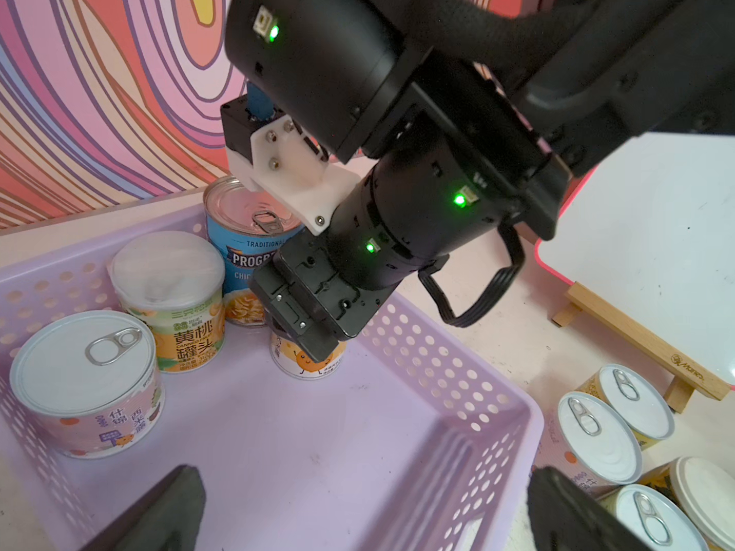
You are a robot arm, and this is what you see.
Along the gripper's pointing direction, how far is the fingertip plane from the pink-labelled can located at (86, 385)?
10.3cm
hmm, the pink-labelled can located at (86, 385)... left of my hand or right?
Left
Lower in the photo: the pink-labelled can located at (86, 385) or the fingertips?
The fingertips
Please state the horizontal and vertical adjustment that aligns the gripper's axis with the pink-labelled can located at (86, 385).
17.1cm to the left, then 5.6cm down
